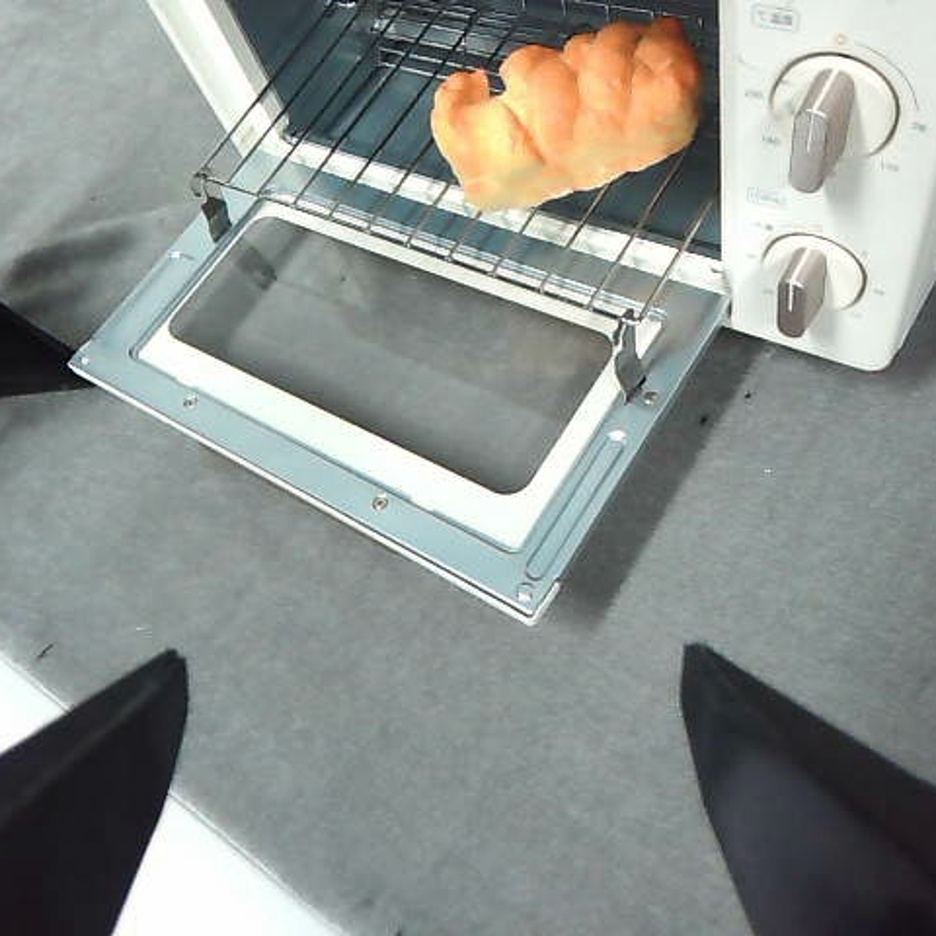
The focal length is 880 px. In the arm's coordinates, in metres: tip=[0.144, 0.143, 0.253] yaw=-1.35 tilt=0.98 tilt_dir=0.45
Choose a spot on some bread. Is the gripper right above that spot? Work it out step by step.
Bread: pixel (597, 108)
Where the gripper would land: (645, 891)
Offset right in the picture ≈ 0.029 m (measured parallel to the ground, though from here the point appears left of the landing spot)
Offset up in the picture ≈ 0.255 m
Picture right, in the arm's axes = (cos(yaw), sin(yaw)) = (cos(-1.35), sin(-1.35)) = (0.219, -0.976)
Picture up, in the arm's axes = (-sin(yaw), cos(yaw)) = (0.976, 0.219)
Move = offset right * picture right + offset up * picture up = 0.029 * (0.219, -0.976) + 0.255 * (0.976, 0.219) = (0.255, 0.028) m
New position = tip + move = (0.144, 0.143) + (0.255, 0.028) = (0.399, 0.171) m
Length of the move = sqrt(0.255^2 + 0.028^2) = 0.257 m
Lined up (within 0.02 m)? 0.257 >= 0.02, so no
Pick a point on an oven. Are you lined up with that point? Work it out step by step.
Oven: pixel (449, 371)
Where the gripper would land: (645, 891)
Offset right in the picture ≈ -0.067 m
Offset up in the picture ≈ 0.241 m
Picture right, in the arm's axes = (cos(yaw), sin(yaw)) = (cos(-1.35), sin(-1.35)) = (0.219, -0.976)
Picture up, in the arm's axes = (-sin(yaw), cos(yaw)) = (0.976, 0.219)
Move = offset right * picture right + offset up * picture up = -0.067 * (0.219, -0.976) + 0.241 * (0.976, 0.219) = (0.221, 0.118) m
New position = tip + move = (0.144, 0.143) + (0.221, 0.118) = (0.365, 0.261) m
Length of the move = sqrt(0.221^2 + 0.118^2) = 0.251 m
Lined up (within 0.02 m)? 0.251 >= 0.02, so no
